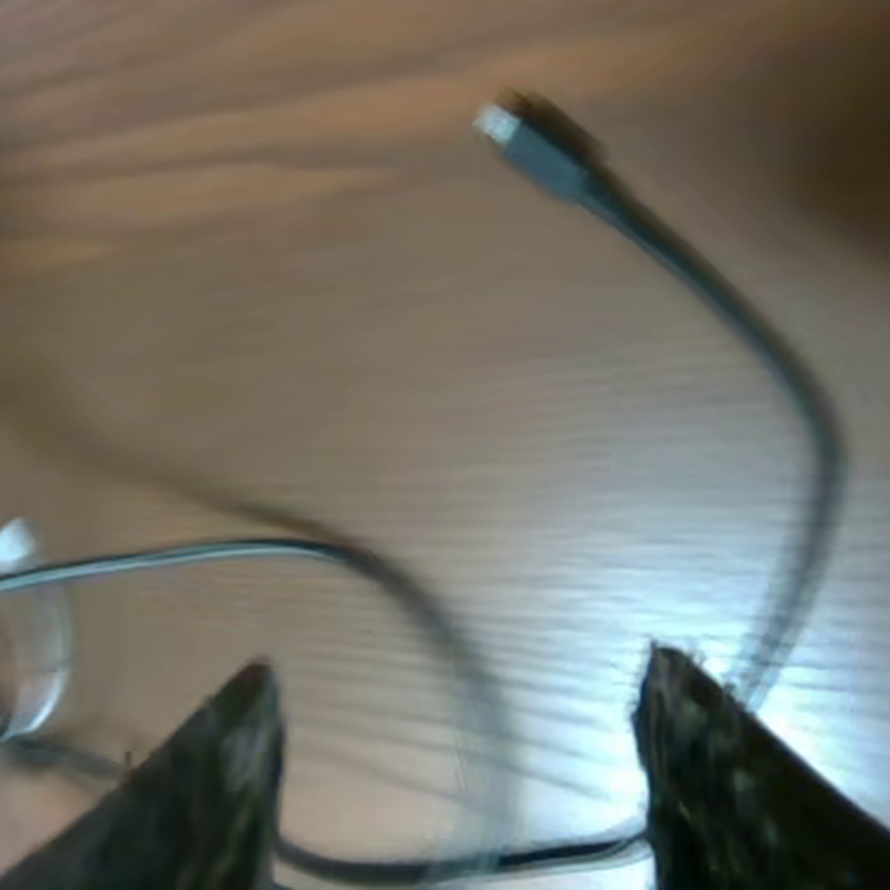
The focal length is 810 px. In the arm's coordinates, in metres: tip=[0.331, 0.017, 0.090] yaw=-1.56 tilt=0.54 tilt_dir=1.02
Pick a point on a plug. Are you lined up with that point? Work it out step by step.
Plug: at (525, 137)
Where the gripper would land: (649, 534)
Gap right in the picture: about -0.031 m
Gap up in the picture: about 0.090 m
Picture right, in the arm's axes = (cos(yaw), sin(yaw)) = (cos(-1.56), sin(-1.56)) = (0.011, -1.000)
Picture up, in the arm's axes = (-sin(yaw), cos(yaw)) = (1.000, 0.011)
Move = gap right * picture right + gap up * picture up = -0.031 * (0.011, -1.000) + 0.090 * (1.000, 0.011) = (0.090, 0.032) m
Goal = tip + move = (0.331, 0.017) + (0.090, 0.032) = (0.421, 0.049) m
Length of the move = sqrt(0.090^2 + 0.032^2) = 0.096 m
Lined up (within 0.02 m)? 0.096 >= 0.02, so no
